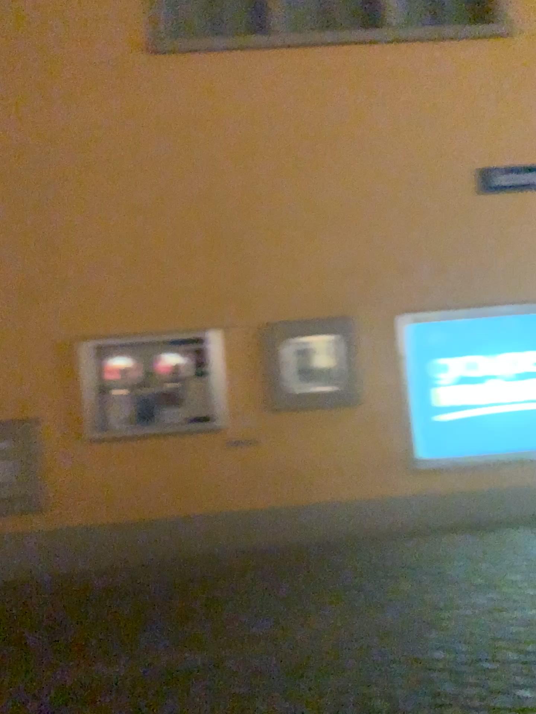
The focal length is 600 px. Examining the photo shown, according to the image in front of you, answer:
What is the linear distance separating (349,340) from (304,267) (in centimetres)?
69

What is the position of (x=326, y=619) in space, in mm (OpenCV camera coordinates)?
(345, 1556, 3477)

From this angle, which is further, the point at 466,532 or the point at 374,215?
the point at 374,215

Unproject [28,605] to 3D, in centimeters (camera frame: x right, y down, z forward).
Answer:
(-160, 172, 405)

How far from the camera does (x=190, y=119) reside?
485 cm

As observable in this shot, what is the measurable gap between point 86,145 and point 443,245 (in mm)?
2992

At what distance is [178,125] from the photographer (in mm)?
4840

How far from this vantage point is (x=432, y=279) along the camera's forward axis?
16.1ft

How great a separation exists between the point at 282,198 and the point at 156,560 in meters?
3.00

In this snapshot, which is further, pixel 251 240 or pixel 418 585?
pixel 251 240

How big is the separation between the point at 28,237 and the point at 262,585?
124 inches

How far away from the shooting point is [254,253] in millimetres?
4840

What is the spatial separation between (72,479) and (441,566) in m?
2.80

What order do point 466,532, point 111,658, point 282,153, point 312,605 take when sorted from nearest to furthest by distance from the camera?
point 111,658 → point 312,605 → point 466,532 → point 282,153

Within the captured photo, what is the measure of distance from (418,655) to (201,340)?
8.90 ft

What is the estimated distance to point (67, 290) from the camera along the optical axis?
473 cm

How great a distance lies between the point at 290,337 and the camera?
4836mm

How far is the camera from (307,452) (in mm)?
4855

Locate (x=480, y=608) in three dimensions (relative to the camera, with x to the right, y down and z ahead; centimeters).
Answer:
(121, 147, 342)

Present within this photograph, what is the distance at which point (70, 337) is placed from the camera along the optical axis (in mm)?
4727

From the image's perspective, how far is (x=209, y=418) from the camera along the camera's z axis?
476cm

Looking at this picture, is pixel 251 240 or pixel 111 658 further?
pixel 251 240

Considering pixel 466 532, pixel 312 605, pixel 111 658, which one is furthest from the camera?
pixel 466 532
